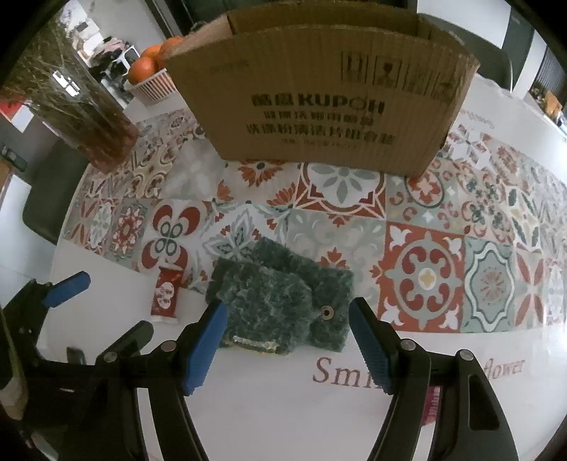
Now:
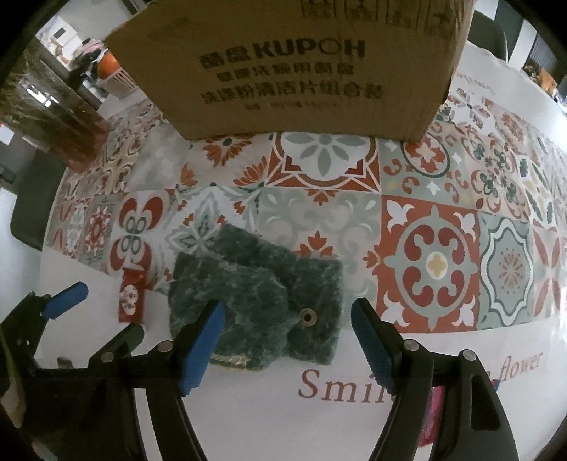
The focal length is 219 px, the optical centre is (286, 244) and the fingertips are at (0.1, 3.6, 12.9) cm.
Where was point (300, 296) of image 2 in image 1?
[321, 296]
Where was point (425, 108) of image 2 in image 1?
[426, 152]
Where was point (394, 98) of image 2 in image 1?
[402, 144]
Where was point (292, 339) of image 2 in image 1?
[314, 329]
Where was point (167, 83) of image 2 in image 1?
[217, 110]
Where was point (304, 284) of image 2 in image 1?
[325, 287]
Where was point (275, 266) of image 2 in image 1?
[302, 272]
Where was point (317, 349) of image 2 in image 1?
[332, 338]
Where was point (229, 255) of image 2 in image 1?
[265, 262]
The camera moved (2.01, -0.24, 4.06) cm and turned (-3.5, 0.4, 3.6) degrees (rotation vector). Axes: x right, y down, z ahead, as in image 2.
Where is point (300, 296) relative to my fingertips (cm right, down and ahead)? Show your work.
Match in image 1: (321, 296)
Lens distortion: small
With the camera's turn undone = (321, 296) rotated by (3.5, -0.4, -3.6) degrees = (322, 280)
Shift in x = 322 − 300 = 22 px
Pixels from centre = 322 − 286 = 36 px
Depth = (focal length × move right − pixels from centre × move ahead) ÷ shift = (219 × 2.01 − 36 × 4.06) ÷ 22 = (440.19 − 146.16) ÷ 22 = 294.03 ÷ 22 = 13.4 cm
Right of the camera = (x − centre x) × depth ÷ focal length = (300 − 286) × 13.4 ÷ 219 = 0.9 cm
Down from the camera = (y − centre y) × depth ÷ focal length = (296 − 244) × 13.4 ÷ 219 = 3.2 cm
Offset = (right, down, depth) − fingertips = (0.9, 3.2, 13.4) − (0.1, 3.6, 12.9) = (0.8, -0.4, 0.5) cm
Between the fingers? maybe
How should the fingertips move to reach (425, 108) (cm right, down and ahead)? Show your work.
Match in image 1: (426, 152)
Lens distortion: too large to triangulate
Depth by eye ≈ 11.0 cm
Right of the camera ≈ 9.9 cm
Down from the camera ≈ -9.7 cm
Offset = (right, down, depth) − fingertips = (9.9, -9.7, 11.0) − (0.1, 3.6, 12.9) = (9.8, -13.3, -1.9) cm
Between the fingers? no
